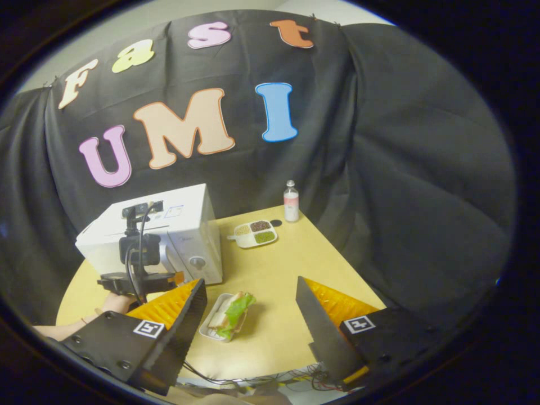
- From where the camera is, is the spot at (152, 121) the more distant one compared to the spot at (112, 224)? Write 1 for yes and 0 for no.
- 1
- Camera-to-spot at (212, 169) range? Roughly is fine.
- 721 millimetres
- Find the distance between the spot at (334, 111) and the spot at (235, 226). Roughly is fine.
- 796 millimetres
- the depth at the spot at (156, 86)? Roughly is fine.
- 465 millimetres
